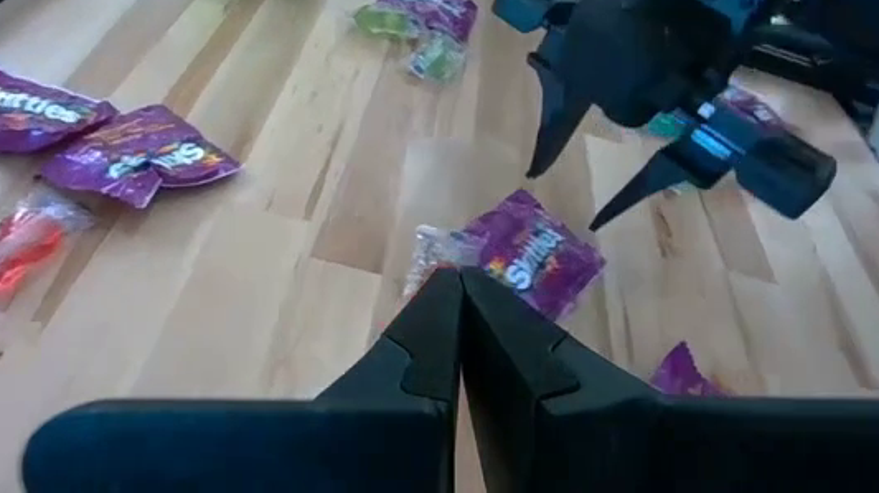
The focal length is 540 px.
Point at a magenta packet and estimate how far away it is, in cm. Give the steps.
Position in the image: (540, 261)
Edges: (485, 213), (579, 293)
Apparent span = sqrt((579 - 485)^2 + (293 - 213)^2) = 123 px
Actual span: about 7.1 cm
Depth = focal length * actual span / apparent span = 540 * 7.1 / 123 = 31.2 cm
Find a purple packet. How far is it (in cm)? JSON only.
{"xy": [12, 114], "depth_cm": 27.6}
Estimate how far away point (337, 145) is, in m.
0.334
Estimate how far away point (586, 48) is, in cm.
23.0
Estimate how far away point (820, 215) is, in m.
0.422
